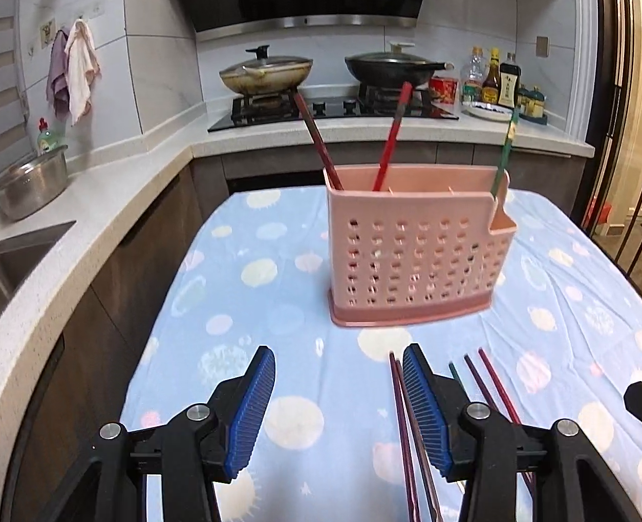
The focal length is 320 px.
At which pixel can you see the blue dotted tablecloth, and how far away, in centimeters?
[285, 295], 35.7 centimeters

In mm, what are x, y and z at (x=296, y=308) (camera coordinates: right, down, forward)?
(-27, 51, 341)

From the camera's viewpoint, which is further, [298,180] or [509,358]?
[298,180]

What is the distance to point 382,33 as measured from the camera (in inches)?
41.69

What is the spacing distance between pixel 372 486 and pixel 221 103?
1424mm

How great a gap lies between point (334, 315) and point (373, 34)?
4.150 feet

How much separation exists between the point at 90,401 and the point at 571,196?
4.818ft

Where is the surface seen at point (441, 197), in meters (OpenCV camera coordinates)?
(0.093, -0.050, 0.229)

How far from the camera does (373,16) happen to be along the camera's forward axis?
3.170 ft

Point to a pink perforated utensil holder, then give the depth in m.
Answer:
(413,249), 0.261 m

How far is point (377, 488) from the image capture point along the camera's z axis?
0.185 m

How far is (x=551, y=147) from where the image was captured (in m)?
0.770

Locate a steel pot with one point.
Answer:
(32,182)

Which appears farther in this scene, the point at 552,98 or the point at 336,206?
the point at 552,98

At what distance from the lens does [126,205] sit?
47.5cm

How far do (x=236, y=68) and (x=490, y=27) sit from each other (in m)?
1.151

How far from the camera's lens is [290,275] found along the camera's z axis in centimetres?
38.4

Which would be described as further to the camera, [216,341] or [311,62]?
[311,62]

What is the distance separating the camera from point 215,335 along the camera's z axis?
313 millimetres

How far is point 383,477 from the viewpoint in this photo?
192 mm
